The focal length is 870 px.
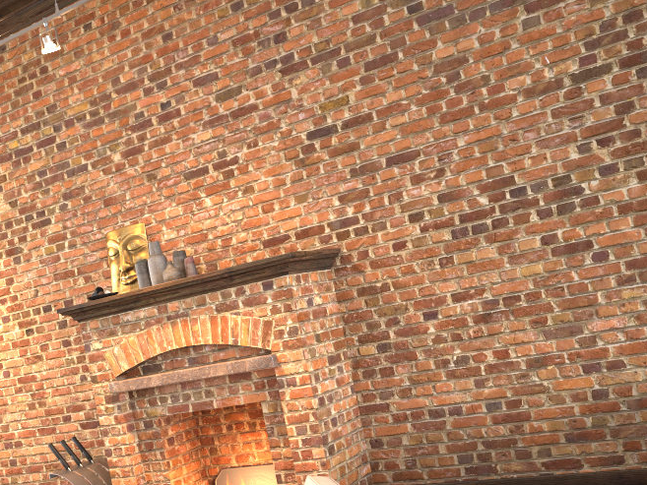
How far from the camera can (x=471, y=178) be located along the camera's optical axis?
5.33m

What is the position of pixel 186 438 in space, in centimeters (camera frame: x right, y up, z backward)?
(-99, -142, -621)

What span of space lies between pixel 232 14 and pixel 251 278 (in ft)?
6.27

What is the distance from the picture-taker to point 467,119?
5333 mm

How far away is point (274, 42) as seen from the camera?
596 cm

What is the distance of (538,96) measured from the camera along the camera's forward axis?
16.8 ft

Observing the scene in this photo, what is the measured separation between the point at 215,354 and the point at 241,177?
1.26 metres

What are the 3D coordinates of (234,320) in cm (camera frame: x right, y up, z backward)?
(-57, -50, -553)

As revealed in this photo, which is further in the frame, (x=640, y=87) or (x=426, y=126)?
(x=426, y=126)

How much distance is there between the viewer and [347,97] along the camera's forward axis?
5.71 meters

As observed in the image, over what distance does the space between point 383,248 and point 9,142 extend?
3.48 m

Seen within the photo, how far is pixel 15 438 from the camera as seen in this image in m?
7.34

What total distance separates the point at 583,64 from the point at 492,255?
3.83 feet

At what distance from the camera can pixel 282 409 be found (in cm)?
550

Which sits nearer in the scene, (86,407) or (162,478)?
(162,478)

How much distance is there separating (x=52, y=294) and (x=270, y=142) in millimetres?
2393

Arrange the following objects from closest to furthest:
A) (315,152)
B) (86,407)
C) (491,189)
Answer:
(491,189)
(315,152)
(86,407)

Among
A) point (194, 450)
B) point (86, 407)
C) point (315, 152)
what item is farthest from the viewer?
point (86, 407)

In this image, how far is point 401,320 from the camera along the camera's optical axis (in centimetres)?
557

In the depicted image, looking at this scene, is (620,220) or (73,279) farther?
(73,279)

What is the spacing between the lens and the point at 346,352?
575 centimetres

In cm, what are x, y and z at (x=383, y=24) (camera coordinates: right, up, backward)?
(37, 134, -558)

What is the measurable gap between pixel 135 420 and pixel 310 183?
209 cm
